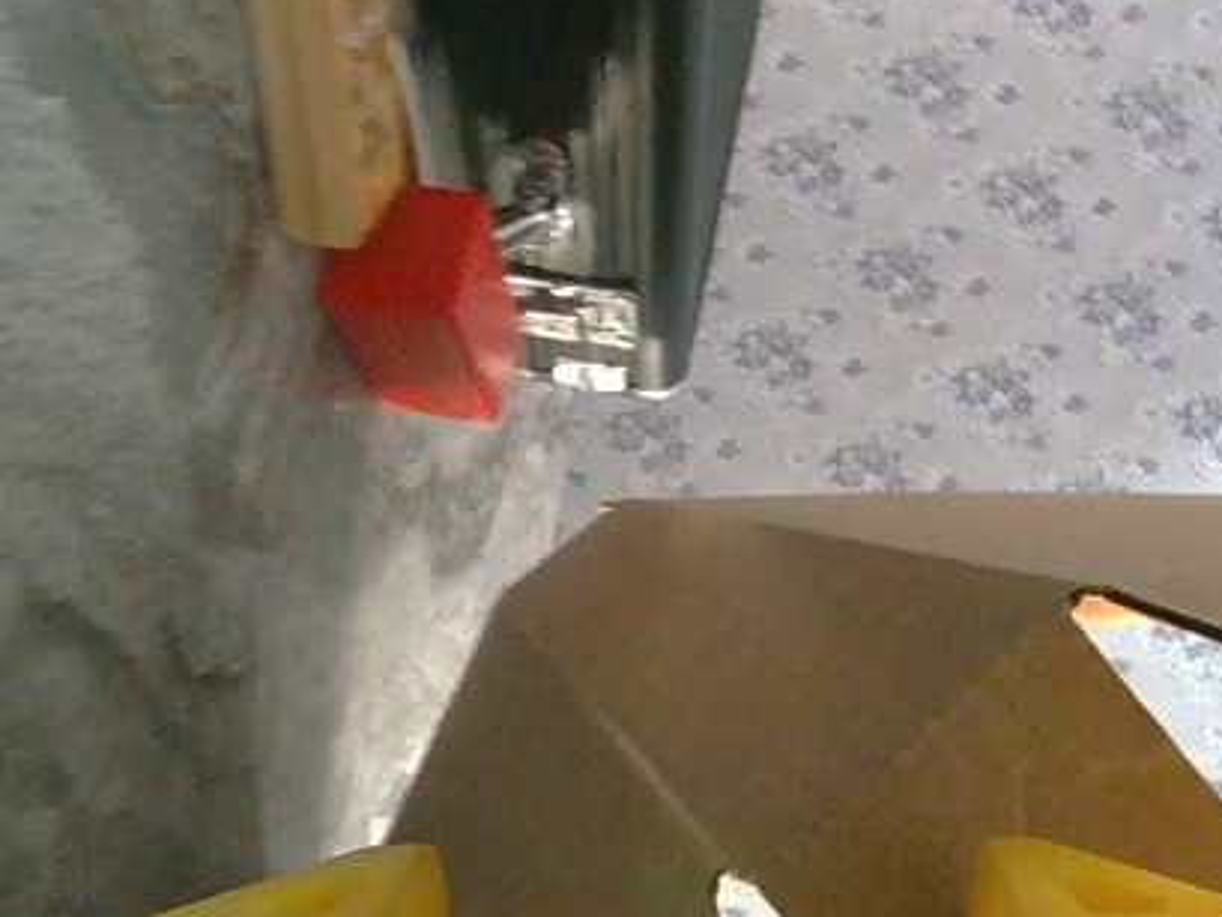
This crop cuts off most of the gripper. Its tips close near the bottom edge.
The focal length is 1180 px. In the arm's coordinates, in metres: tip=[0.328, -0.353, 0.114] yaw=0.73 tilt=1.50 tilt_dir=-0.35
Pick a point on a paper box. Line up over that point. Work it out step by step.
Paper box: pixel (763, 706)
Going straight down, the gripper lands at: (700, 905)
Gap right in the picture ≈ 0.014 m
Gap up in the picture ≈ -0.017 m (as if seen from straight overhead; perspective puts the point's pixel above the landing spot)
Picture right, in the arm's axes = (cos(yaw), sin(yaw)) = (cos(0.73), sin(0.73)) = (0.745, 0.667)
Picture up, in the arm's axes = (-sin(yaw), cos(yaw)) = (-0.667, 0.745)
Move = gap right × picture right + gap up × picture up = 0.014 × (0.745, 0.667) + (-0.017) × (-0.667, 0.745) = (0.022, -0.003) m
Goal = tip + move = (0.328, -0.353) + (0.022, -0.003) = (0.350, -0.356) m
Length of the move = √(0.022² + (-0.003)²) = 0.022 m
Already lined up (within 0.02 m)? 0.022 ≥ 0.02, so no
